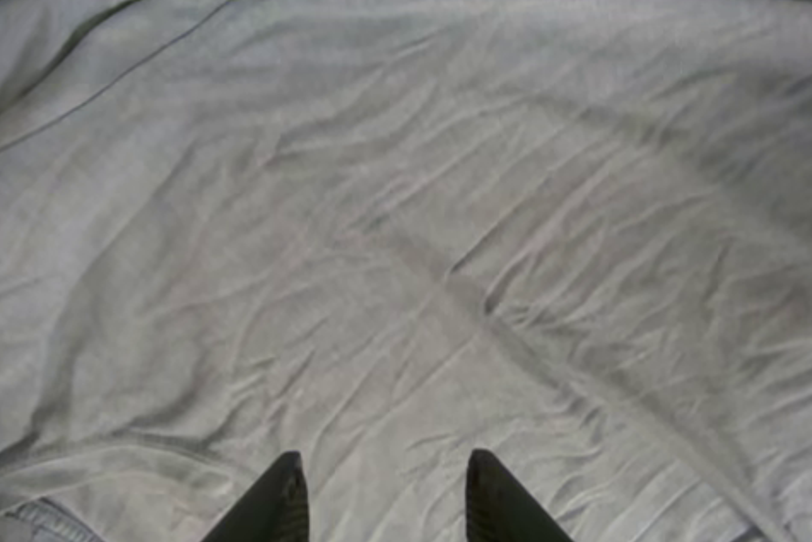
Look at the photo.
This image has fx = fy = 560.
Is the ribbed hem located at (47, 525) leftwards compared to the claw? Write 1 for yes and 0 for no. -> 1
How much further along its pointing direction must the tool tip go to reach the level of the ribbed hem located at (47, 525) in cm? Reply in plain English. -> Looking down the gripper's axis, the fingertips are behind the ribbed hem located at (47, 525) by 9.3 cm.
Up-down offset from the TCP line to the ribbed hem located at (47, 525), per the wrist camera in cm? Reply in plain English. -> To bring the jaws onto the ribbed hem located at (47, 525) vertically in the wrist view, the gripper should travel 12.2 cm down.
